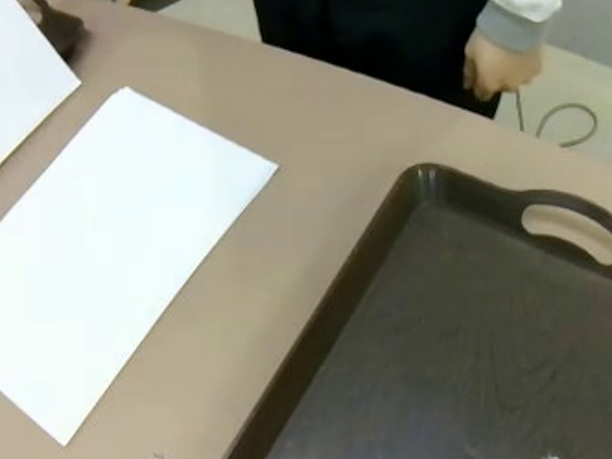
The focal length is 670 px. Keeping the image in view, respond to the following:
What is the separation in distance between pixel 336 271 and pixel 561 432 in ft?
0.70

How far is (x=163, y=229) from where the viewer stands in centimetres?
57.6

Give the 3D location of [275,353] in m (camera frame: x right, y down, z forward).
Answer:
(-0.024, 0.094, 0.501)

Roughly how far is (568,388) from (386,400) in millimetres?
133

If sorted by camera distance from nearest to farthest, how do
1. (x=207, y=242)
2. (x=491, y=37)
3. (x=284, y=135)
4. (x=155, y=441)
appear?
(x=155, y=441) < (x=207, y=242) < (x=284, y=135) < (x=491, y=37)

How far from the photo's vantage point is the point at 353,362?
0.48m

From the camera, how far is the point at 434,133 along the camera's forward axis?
585 mm

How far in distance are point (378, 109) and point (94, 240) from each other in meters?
0.28

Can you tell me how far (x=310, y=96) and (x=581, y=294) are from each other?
0.31m

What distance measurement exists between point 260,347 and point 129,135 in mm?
268

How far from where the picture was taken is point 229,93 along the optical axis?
2.131 feet

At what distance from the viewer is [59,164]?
2.094ft

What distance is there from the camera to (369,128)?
59.9cm

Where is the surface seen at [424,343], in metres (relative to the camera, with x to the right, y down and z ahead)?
(0.087, 0.084, 0.480)

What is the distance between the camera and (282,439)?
459mm

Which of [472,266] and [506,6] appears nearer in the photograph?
[472,266]

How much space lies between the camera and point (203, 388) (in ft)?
1.62

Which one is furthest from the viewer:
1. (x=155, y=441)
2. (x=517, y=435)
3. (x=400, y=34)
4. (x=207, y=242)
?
(x=400, y=34)

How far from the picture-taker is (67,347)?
0.53 m

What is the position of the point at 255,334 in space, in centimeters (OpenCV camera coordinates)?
(-4.0, 8.1, 51.2)

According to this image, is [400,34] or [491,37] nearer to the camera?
[491,37]

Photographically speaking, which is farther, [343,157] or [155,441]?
[343,157]

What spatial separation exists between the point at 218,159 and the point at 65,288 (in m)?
0.18
